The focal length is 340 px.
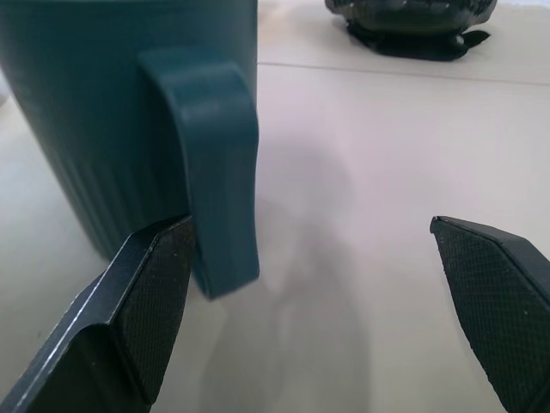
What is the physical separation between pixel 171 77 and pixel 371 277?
10.1 centimetres

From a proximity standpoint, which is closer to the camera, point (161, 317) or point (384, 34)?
point (161, 317)

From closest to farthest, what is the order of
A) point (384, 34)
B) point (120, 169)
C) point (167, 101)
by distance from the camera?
point (167, 101) → point (120, 169) → point (384, 34)

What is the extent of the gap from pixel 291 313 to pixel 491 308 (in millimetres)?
64

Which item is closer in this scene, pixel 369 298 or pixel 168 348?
pixel 168 348

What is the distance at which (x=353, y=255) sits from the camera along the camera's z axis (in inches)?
5.47

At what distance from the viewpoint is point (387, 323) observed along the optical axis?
0.382 feet

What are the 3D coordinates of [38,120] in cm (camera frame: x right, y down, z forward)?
(-6.3, -2.3, 9.1)

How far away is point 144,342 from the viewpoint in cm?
6.3

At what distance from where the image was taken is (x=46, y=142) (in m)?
0.10

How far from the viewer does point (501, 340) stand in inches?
2.69

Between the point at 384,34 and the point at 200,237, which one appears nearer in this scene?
the point at 200,237

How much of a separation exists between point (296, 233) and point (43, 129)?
3.85 inches

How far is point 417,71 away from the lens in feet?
1.01

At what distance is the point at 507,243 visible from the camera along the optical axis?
0.07 m

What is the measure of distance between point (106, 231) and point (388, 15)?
320 mm

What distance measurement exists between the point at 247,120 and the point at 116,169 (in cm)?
4.4

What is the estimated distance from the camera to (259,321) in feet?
0.38

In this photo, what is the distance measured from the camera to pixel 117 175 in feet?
0.32

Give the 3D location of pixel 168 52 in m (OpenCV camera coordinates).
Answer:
(-0.023, -0.034, 0.076)

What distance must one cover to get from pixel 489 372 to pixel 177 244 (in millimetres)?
73

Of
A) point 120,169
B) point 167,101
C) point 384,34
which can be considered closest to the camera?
point 167,101

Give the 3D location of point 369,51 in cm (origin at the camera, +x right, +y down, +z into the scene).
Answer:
(10.2, -16.1, 35.1)
